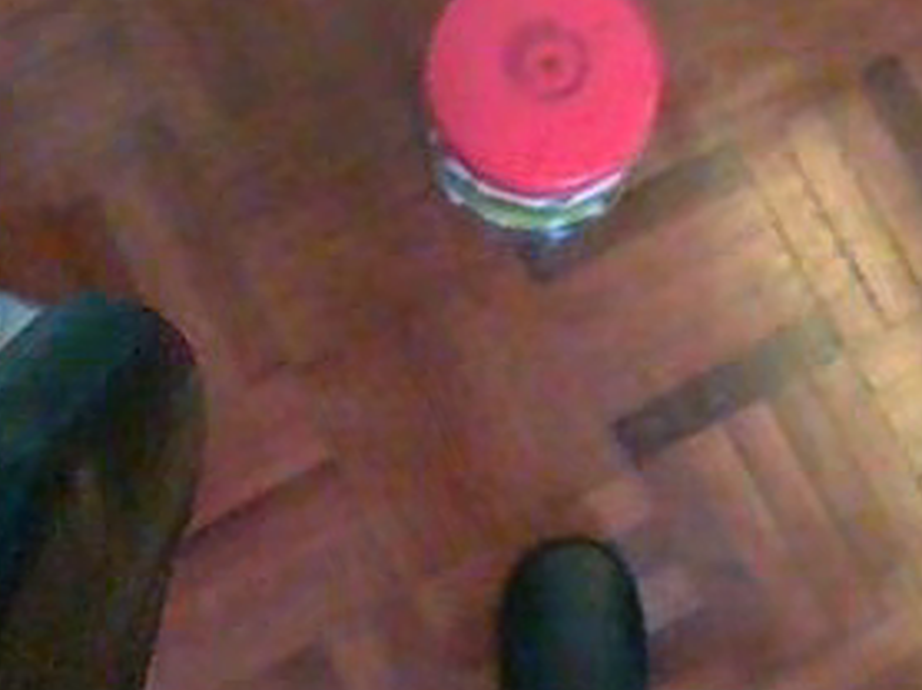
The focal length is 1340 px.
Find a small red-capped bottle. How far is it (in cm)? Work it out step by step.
Location: (545, 94)
Endpoints: (422, 68), (654, 126)
Span in pixels = √((654 - 422)² + (126 - 68)²) = 239 px
Actual span ≈ 10.1 cm
Depth = focal length · actual span / span in pixels = 1340 · 10.1 / 239 = 56.6 cm
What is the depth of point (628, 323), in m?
0.672
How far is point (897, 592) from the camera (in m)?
0.677
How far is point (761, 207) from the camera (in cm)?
68.5
